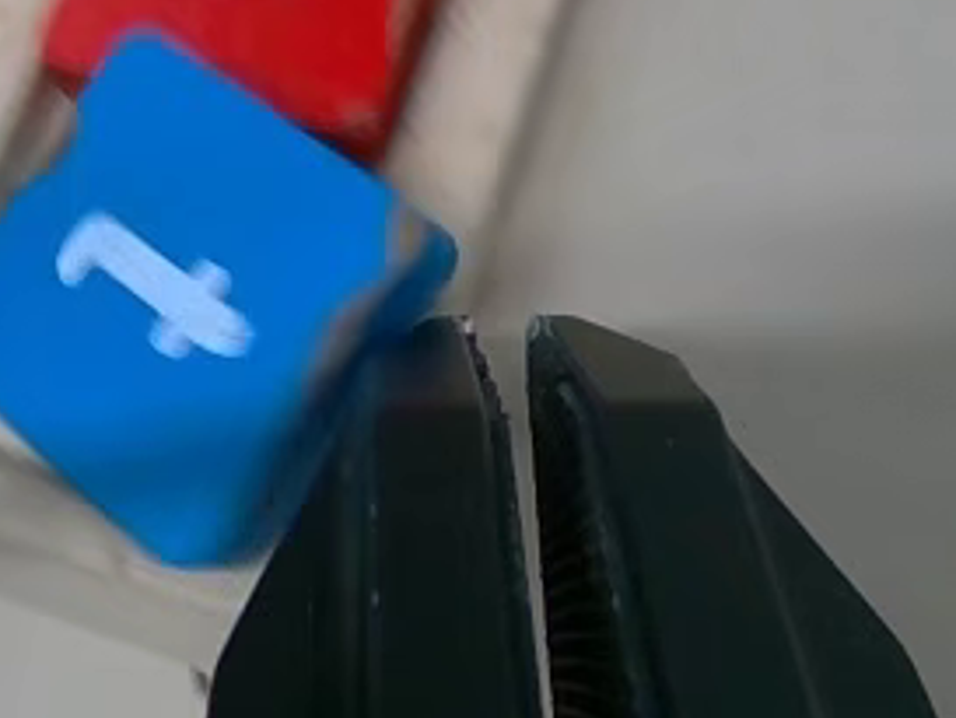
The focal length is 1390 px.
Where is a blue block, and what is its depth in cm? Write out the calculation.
Position in the image: (155, 313)
Opposite edges: (68, 475), (300, 133)
Size in the image = sqrt((300 - 68)^2 + (475 - 133)^2) = 413 px
Actual size: about 3.2 cm
Depth = focal length * actual size / size in the image = 1390 * 3.2 / 413 = 10.8 cm
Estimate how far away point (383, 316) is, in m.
0.10
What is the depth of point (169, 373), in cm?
10.4
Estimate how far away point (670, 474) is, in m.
0.07
